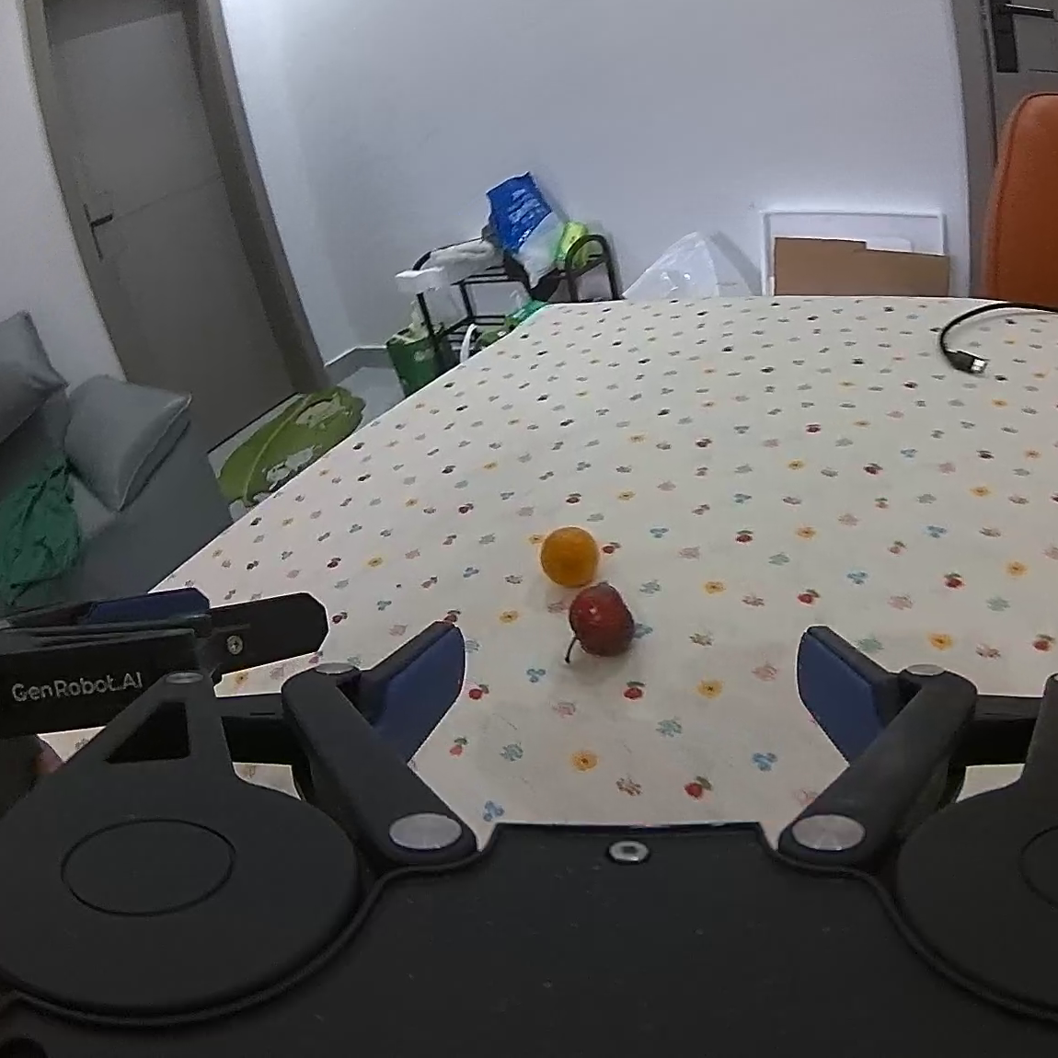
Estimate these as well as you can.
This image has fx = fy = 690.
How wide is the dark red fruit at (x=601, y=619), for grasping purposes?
About 0.021 m.
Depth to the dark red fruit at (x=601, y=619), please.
About 0.228 m.
